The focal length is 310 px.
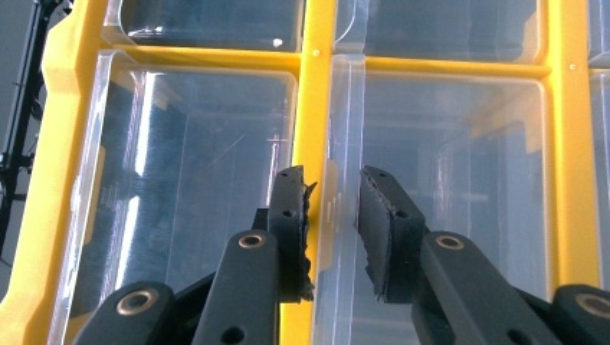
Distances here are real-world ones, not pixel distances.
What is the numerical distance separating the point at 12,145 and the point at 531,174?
1578 mm

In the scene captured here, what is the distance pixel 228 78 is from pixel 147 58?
0.033 m

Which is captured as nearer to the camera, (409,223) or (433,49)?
(409,223)

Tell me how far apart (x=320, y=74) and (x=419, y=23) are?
1.84 inches

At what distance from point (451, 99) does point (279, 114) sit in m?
0.069

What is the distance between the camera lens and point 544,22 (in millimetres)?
122

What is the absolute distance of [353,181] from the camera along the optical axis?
10.2cm

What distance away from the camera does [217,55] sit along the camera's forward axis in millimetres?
125

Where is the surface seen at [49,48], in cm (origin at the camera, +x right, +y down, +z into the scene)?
(-9.8, -4.8, 11.9)

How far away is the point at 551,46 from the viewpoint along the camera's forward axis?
12.0 cm

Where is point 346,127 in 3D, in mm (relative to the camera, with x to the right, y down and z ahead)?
(15, -17, 117)

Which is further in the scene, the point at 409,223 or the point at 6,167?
the point at 6,167

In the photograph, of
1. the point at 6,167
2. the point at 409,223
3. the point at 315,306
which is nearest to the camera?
the point at 409,223

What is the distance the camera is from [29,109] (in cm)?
125.2

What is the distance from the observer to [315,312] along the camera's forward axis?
11.3cm

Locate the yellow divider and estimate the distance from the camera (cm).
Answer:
[317,108], 11.9 cm

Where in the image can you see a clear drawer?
(445, 144)

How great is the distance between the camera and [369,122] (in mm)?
129

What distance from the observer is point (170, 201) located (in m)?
0.131
